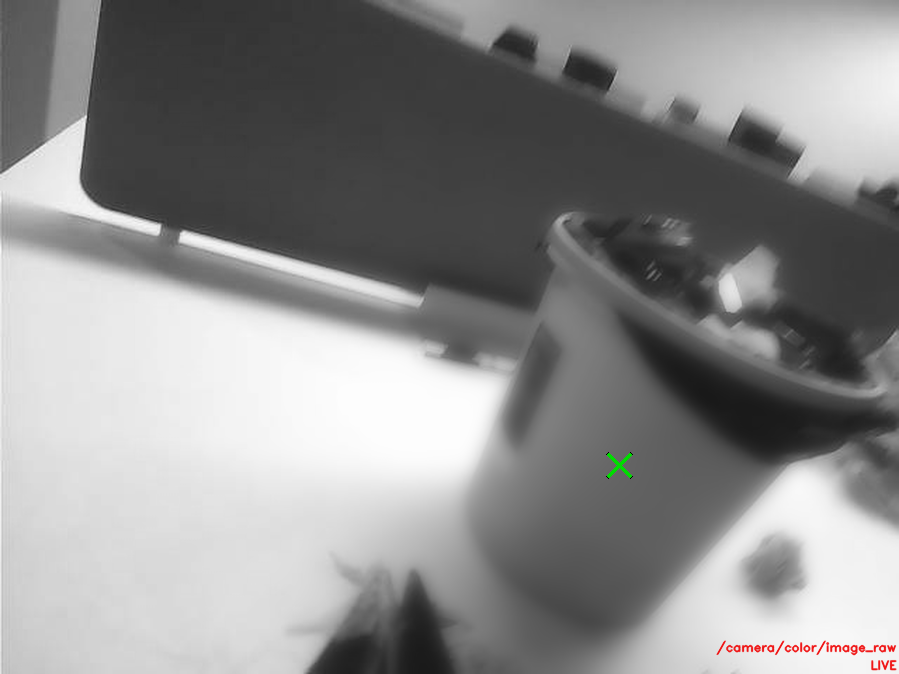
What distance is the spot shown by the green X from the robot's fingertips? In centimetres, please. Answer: Around 35.3 centimetres.
